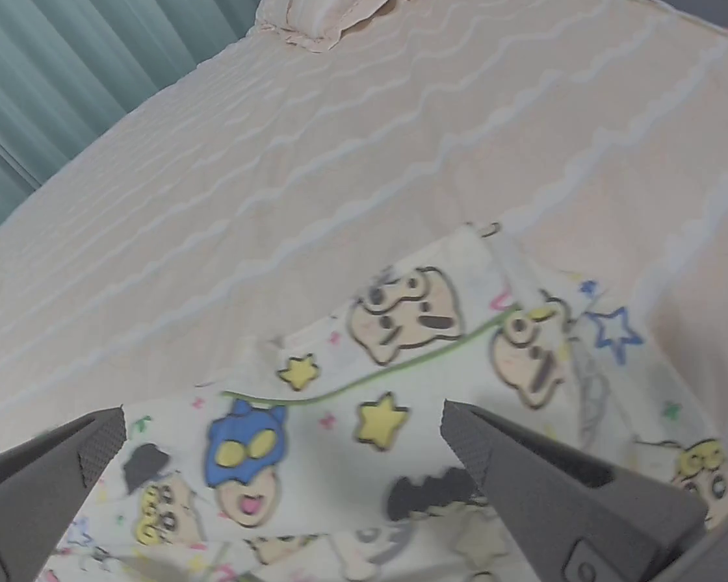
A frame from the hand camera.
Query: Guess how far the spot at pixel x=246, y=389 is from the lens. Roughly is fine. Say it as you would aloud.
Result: one hundred fifty-four millimetres
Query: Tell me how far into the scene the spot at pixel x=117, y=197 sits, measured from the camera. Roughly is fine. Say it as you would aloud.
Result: four hundred twenty-nine millimetres
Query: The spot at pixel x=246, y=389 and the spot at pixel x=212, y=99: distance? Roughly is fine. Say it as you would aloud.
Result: six hundred seven millimetres
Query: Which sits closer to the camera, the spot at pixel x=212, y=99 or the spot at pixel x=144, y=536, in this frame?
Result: the spot at pixel x=144, y=536
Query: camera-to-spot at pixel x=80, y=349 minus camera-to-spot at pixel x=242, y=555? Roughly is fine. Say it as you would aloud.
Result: one hundred twenty-one millimetres
